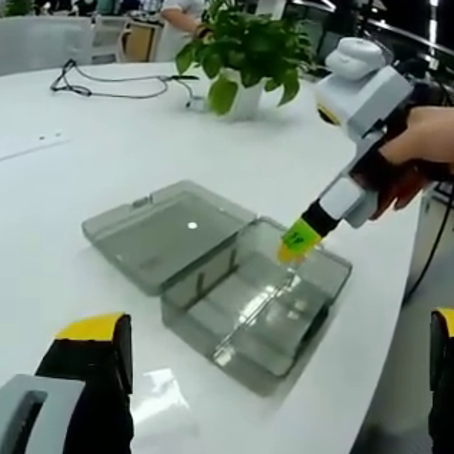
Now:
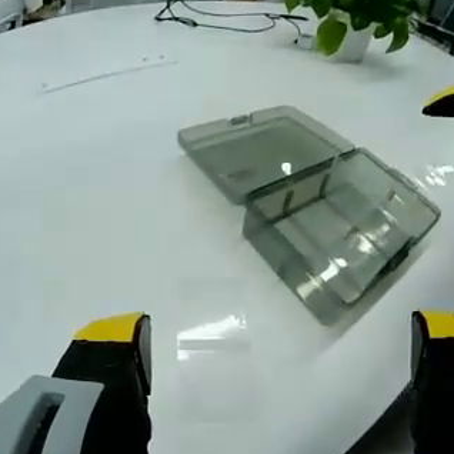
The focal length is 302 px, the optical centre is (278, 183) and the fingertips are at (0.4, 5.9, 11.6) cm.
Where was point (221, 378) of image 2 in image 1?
out of view
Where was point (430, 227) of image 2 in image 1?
[344, 282]
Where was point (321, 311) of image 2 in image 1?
[257, 386]
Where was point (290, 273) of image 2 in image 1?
[217, 354]
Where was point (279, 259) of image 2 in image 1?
[202, 342]
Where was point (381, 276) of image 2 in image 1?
[307, 340]
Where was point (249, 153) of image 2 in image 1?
[154, 237]
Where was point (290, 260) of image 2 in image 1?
[214, 342]
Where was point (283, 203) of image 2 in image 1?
[196, 285]
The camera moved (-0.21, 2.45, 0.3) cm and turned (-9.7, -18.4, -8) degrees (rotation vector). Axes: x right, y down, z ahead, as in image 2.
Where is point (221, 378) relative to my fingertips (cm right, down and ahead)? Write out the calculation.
Same point in image 1: out of view, so can't triangulate
Depth ≈ 16.7 cm
Right of the camera ≈ -3.7 cm
Down from the camera ≈ 12.9 cm
Offset = (right, down, depth) - fingertips = (-3.7, 12.9, 16.7) - (0.4, 5.9, 11.6) = (-4.1, 7.0, 5.1) cm
Is that point where the fingertips would close? no
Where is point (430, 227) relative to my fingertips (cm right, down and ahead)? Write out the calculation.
Same point in image 1: (344, 282)
Lens distortion: too large to triangulate
Depth ≈ 25.1 cm
Right of the camera ≈ 14.1 cm
Down from the camera ≈ 4.1 cm
Offset = (right, down, depth) - fingertips = (14.1, 4.1, 25.1) - (0.4, 5.9, 11.6) = (13.7, -1.8, 13.5) cm
Is that point where the fingertips would close? no
